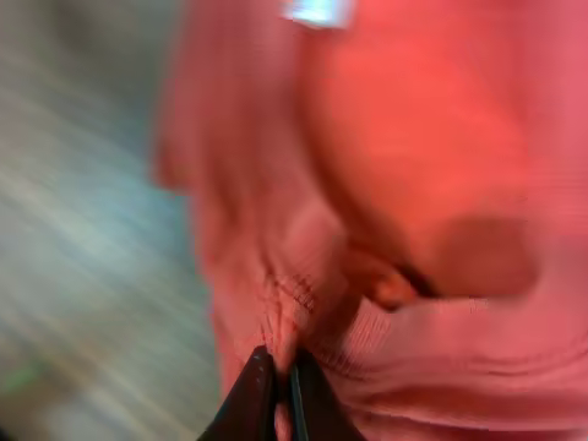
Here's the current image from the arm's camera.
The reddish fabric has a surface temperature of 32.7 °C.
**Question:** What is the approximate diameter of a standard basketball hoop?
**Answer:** About 46 cm (18 inches)

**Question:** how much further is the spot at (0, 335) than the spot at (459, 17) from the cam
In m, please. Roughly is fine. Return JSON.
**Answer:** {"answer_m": 0.15}

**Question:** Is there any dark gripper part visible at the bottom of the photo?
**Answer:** Yes, dark gripper tips can be seen at the bottom edge.

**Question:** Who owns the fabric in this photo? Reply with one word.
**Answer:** Unknown

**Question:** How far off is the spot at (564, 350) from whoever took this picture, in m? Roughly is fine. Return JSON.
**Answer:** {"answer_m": 0.13}

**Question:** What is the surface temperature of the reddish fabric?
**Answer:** The reddish fabric's surface temperature is 32.7 °C.

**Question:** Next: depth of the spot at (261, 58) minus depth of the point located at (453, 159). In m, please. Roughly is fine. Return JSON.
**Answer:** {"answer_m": 0.02}

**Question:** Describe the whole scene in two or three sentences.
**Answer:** A blurry close-up shows crumpled reddish fabric filling much of the view, with a brighter orange-red area near the top. A greyish surface is visible on the left, and the dark tips of a gripper reach in from the bottom edge.

